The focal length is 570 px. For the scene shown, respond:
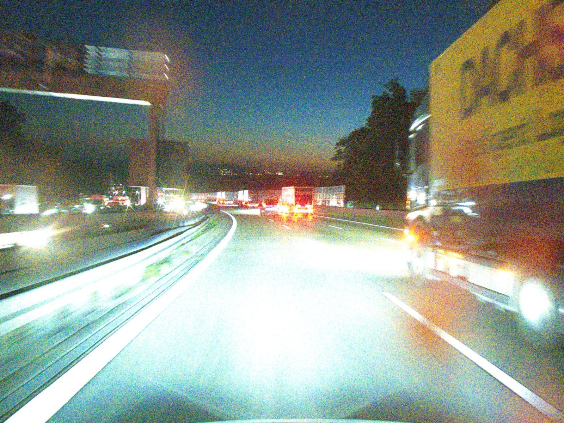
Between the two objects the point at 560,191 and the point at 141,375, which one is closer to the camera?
the point at 141,375

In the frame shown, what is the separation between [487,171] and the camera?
7.64m

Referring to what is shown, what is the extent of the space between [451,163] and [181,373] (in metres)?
5.61

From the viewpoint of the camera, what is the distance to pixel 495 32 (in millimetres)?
7379

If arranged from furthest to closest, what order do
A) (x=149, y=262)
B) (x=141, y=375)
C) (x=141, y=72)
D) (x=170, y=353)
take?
(x=141, y=72), (x=149, y=262), (x=170, y=353), (x=141, y=375)

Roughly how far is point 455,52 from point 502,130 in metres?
2.38

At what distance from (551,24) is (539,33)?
0.30 metres

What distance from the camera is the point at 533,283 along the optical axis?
655 centimetres

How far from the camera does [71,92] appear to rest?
21.1 metres

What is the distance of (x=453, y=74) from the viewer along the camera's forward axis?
9.06m

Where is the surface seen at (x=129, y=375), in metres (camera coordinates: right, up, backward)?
(-1.41, -1.45, -5.27)

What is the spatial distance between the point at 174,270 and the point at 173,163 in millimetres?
9089

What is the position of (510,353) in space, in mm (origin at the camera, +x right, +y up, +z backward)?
(2417, -1436, -6043)

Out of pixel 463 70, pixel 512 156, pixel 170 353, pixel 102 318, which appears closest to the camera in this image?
pixel 170 353

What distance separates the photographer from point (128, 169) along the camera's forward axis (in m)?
22.5

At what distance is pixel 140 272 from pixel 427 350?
6919 mm

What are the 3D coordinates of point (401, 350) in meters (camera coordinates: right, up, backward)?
(1.30, -1.44, -6.21)

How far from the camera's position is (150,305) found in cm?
890

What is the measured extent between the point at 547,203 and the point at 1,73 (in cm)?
2013

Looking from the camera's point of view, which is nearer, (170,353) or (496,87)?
(170,353)

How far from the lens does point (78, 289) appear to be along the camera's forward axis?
705 cm

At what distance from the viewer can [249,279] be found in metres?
12.3

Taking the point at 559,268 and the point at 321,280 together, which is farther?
the point at 321,280
